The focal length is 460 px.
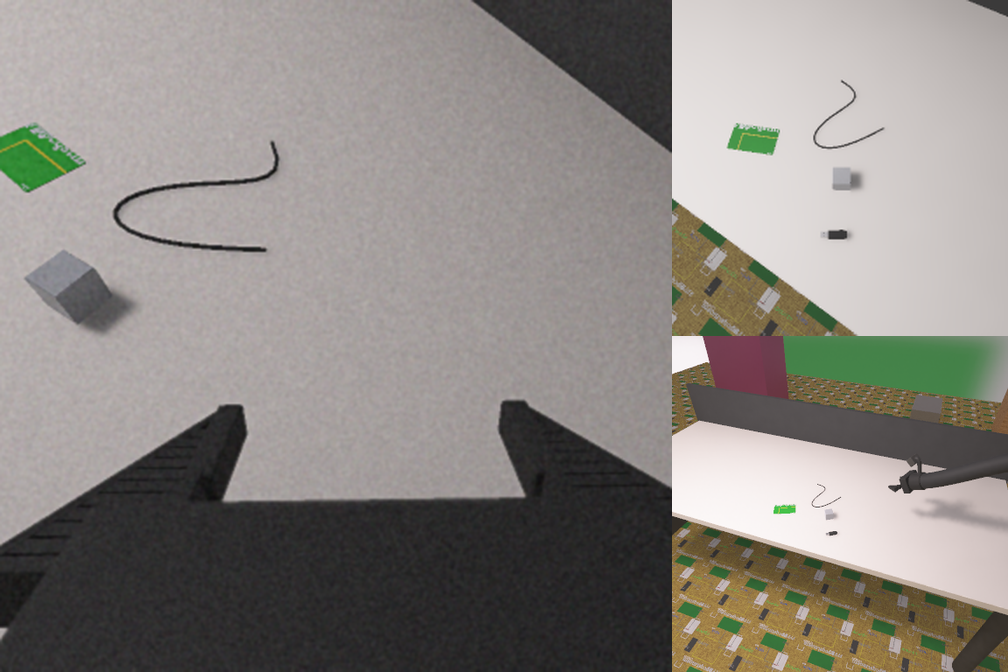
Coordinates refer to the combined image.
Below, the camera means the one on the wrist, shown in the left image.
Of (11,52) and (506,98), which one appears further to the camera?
(11,52)

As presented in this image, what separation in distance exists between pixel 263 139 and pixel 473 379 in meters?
0.297

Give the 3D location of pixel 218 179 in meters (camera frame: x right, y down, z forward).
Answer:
(-0.099, -0.134, 0.401)

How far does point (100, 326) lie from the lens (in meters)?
0.317

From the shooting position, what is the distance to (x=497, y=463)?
10.30 inches

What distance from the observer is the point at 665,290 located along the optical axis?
33.0cm

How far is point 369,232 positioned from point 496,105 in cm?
23.1

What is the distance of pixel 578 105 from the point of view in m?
0.467

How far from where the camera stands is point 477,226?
0.369 metres

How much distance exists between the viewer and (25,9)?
1.870 feet

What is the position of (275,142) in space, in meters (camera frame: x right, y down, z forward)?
(-0.054, -0.178, 0.430)

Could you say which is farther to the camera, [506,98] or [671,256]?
[506,98]

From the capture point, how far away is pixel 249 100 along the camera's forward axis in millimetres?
468

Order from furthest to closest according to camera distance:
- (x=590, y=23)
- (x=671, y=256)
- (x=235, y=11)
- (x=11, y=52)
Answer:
(x=235, y=11)
(x=11, y=52)
(x=590, y=23)
(x=671, y=256)

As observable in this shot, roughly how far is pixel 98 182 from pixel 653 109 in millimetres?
513

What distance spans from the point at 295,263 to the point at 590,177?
11.09 inches

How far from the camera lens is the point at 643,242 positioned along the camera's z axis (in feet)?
1.176

